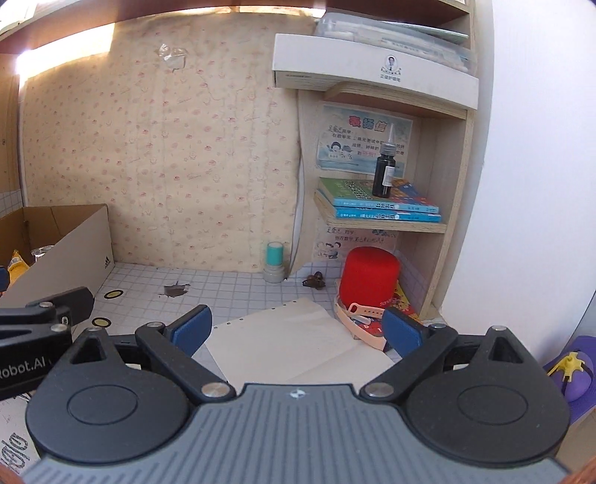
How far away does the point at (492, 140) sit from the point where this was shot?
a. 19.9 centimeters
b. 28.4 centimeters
b. 28.4 centimeters
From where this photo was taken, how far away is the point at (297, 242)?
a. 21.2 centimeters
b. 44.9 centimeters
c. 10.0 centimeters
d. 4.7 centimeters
b. 44.9 centimeters
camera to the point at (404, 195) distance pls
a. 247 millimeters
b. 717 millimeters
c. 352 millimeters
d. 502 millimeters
c. 352 millimeters
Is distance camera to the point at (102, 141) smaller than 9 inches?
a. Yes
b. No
b. No
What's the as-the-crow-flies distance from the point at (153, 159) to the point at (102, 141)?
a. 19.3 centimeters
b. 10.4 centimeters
b. 10.4 centimeters
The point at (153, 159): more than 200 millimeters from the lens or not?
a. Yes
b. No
a. Yes
